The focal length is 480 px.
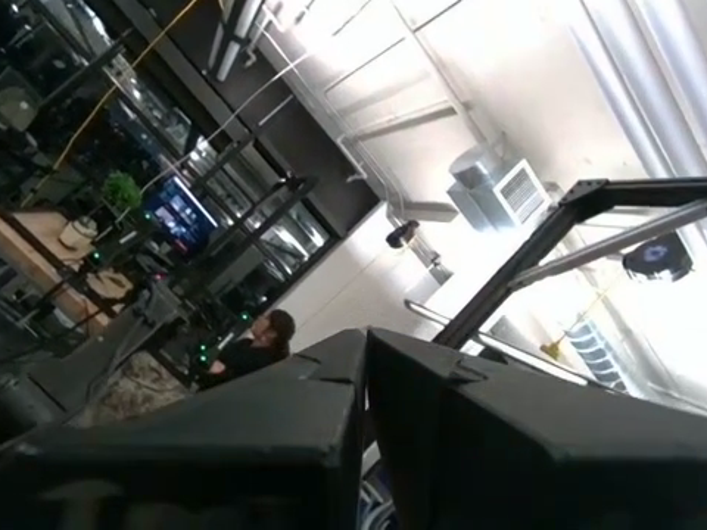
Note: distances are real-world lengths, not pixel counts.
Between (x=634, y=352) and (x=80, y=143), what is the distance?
4.962 m

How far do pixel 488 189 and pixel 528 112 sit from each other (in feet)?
1.623

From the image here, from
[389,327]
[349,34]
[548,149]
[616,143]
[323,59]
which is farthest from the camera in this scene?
[389,327]

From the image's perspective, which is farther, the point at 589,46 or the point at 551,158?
the point at 551,158

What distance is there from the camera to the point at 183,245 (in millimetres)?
3432

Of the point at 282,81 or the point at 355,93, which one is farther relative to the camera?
the point at 282,81

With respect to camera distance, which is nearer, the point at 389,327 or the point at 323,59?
the point at 323,59

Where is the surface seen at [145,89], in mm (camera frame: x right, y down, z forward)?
(-2043, -1724, 4550)

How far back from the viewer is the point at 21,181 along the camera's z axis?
3.912 meters

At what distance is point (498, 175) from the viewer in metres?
3.099

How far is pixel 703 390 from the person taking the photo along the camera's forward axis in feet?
11.368

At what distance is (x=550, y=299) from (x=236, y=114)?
139.37 inches

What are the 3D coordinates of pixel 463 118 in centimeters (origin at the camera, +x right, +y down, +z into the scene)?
(73.0, -98.3, 326.7)

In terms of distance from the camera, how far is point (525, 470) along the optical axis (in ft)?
0.170

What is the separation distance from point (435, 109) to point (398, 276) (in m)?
2.135

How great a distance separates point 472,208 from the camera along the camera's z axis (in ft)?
10.862

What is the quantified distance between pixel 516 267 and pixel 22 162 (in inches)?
174.35

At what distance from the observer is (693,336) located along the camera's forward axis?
3153 mm

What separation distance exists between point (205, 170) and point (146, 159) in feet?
1.887

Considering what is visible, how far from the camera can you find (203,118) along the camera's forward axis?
480.5 centimetres

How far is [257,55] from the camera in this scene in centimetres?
509.0

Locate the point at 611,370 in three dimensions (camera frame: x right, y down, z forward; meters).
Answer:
(1.869, 0.766, 3.565)

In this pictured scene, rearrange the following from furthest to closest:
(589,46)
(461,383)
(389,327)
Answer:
(389,327), (589,46), (461,383)
